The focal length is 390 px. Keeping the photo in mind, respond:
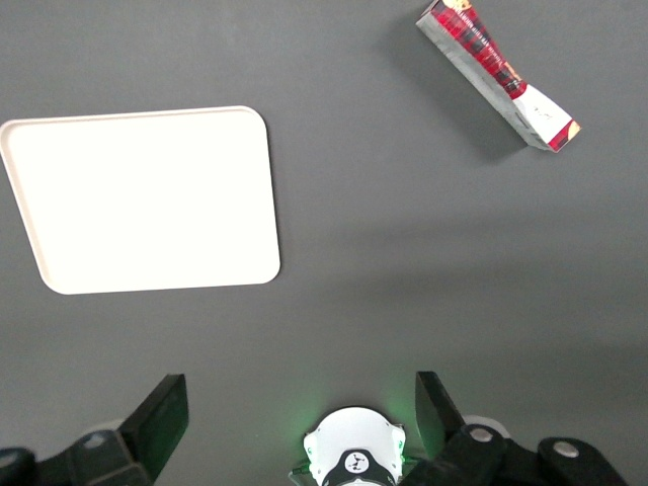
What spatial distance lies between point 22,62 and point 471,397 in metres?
0.781

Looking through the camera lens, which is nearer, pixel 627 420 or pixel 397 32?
pixel 397 32

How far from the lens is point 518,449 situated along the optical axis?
10.5 centimetres

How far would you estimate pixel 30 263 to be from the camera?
0.564m

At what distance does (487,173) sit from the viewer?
0.515m

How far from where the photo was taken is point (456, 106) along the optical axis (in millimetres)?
488

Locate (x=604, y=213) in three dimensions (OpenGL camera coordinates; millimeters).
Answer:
(377, 48, -528)

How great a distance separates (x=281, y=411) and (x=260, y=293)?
0.735ft

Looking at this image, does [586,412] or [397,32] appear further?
[586,412]

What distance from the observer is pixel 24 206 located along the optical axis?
21.03 inches

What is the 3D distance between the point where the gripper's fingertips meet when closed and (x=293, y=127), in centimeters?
39.3

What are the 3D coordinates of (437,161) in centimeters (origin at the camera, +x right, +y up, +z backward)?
(14.5, 11.3, -51.1)

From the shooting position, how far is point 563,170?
51.0 cm

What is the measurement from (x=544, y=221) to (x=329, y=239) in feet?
0.968

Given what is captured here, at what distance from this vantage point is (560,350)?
0.605m

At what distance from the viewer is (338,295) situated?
0.582 m

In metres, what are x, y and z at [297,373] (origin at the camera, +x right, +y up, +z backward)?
(-0.048, -0.202, -0.635)

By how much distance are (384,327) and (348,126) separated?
0.300m

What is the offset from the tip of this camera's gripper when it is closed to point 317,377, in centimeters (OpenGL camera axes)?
(-0.3, -15.7, -47.4)

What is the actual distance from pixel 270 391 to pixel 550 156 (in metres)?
0.541

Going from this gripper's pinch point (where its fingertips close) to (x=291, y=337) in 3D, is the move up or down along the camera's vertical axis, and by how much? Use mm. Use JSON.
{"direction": "down", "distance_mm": 87}

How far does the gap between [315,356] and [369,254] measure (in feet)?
0.635

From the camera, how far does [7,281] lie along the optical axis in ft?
1.882

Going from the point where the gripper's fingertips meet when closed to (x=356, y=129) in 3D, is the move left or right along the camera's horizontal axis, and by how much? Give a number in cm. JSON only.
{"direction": "right", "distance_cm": 5.0}

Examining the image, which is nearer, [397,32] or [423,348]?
[397,32]
